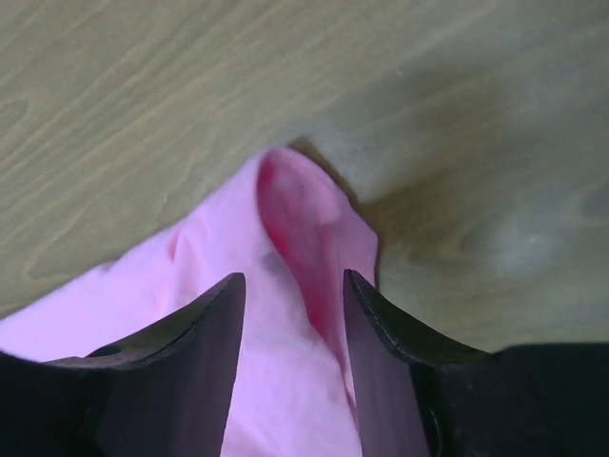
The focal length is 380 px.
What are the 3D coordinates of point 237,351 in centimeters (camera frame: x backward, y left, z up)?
(-13.2, 2.4, -4.2)

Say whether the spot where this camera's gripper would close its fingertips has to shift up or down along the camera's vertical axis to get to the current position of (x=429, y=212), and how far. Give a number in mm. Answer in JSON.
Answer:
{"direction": "up", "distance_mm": 27}

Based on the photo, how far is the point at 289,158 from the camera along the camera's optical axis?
0.546 feet

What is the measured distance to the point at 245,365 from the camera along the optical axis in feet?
0.714

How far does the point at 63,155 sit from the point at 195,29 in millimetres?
127

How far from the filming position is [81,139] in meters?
0.229

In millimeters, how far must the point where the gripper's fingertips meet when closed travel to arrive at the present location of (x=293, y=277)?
31

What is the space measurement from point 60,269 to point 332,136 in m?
0.225

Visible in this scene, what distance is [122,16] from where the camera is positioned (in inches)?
7.72

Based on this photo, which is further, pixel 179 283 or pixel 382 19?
pixel 179 283

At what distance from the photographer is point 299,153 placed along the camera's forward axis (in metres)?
0.166

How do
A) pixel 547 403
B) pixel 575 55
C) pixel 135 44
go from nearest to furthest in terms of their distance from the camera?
pixel 547 403, pixel 575 55, pixel 135 44

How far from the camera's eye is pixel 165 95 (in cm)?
19.8

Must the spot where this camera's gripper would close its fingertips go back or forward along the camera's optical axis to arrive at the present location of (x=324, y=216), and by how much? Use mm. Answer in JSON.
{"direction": "forward", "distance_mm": 23}

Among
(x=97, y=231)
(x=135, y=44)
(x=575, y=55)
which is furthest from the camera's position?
(x=97, y=231)

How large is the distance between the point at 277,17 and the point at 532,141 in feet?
0.387

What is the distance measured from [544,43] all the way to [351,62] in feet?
0.232

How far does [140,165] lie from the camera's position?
8.52 inches

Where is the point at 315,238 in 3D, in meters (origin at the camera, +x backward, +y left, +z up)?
(-0.176, -0.004, -0.003)

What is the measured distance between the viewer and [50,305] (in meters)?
0.269

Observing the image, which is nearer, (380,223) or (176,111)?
(380,223)

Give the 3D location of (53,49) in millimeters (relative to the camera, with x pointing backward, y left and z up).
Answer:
(-220, 150, 107)

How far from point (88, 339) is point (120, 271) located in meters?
0.075

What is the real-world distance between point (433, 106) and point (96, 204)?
20.7cm

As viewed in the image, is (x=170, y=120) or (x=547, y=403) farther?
(x=170, y=120)

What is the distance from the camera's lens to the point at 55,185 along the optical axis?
0.248m

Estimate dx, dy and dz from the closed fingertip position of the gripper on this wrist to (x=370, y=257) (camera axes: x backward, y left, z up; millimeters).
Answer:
(-23, -35, 7)
